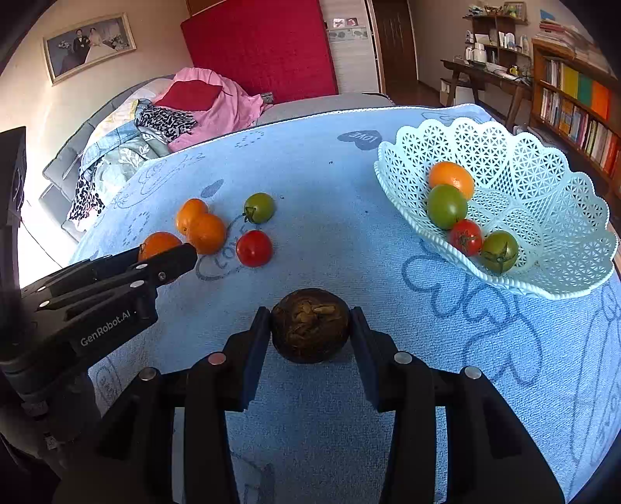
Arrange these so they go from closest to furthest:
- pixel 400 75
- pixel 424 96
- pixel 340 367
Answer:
pixel 340 367 < pixel 424 96 < pixel 400 75

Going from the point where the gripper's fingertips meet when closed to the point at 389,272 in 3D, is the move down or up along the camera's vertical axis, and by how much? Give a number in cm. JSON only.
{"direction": "up", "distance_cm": 2.4}

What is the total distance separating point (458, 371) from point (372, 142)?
28.4 cm

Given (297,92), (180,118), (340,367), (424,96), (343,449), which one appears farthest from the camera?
(424,96)

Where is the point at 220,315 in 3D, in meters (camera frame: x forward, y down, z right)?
(0.167, 0.045, -0.065)

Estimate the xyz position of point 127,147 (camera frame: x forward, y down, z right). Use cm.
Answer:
(74.8, -47.2, -79.5)

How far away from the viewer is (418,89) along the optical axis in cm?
311.2

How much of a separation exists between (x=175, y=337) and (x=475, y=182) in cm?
31.2

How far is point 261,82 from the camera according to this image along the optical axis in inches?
91.36

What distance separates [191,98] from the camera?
1267 millimetres

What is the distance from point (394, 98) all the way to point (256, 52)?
203.8 centimetres

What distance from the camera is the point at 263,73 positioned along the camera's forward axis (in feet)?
7.33

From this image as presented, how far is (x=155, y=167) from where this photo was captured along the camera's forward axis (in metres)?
0.43

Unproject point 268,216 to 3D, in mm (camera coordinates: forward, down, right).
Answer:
(218, -35, -36)

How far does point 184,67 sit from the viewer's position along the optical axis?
2038 millimetres

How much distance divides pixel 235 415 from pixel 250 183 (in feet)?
0.80

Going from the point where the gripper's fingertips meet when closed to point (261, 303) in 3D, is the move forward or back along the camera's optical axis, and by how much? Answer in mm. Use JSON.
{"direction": "forward", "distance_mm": 38}

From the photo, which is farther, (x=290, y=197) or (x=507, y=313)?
(x=290, y=197)

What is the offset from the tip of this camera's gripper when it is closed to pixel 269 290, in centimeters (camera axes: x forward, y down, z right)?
(4.4, -1.0, -2.9)

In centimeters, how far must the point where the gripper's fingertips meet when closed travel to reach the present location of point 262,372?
4.7

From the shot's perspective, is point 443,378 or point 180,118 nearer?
point 443,378

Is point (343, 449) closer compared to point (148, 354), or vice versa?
point (343, 449)

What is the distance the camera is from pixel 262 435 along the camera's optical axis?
0.352ft

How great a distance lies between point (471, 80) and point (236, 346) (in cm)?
291.8

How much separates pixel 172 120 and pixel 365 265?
1344 mm

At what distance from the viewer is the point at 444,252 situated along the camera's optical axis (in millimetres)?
107

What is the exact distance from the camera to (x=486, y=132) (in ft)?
0.58
